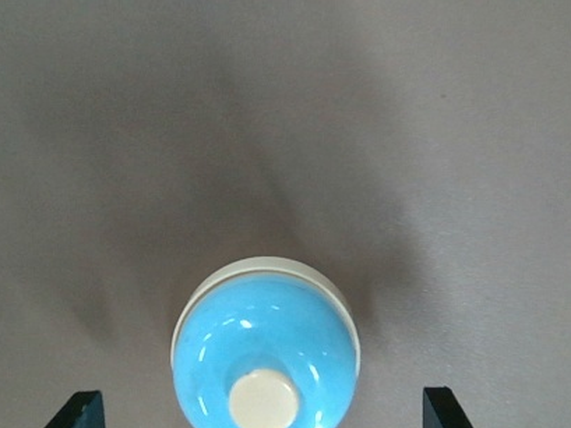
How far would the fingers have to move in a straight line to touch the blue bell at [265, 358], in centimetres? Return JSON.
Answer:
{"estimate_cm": 1.9}
